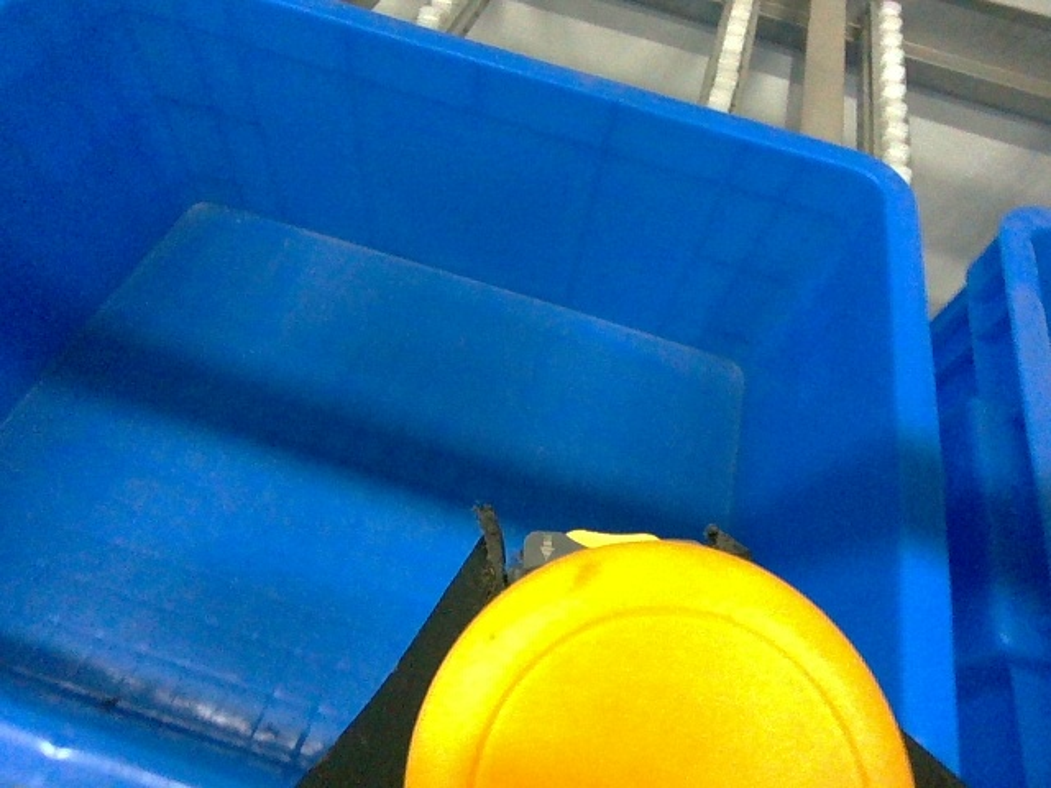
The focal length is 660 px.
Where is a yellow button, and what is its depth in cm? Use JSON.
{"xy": [657, 680], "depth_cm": 6.0}
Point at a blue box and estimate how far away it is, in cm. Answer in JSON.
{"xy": [330, 412], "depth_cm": 38.1}
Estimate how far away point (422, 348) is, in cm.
41.0
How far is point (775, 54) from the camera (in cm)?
73.7
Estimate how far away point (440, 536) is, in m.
0.352
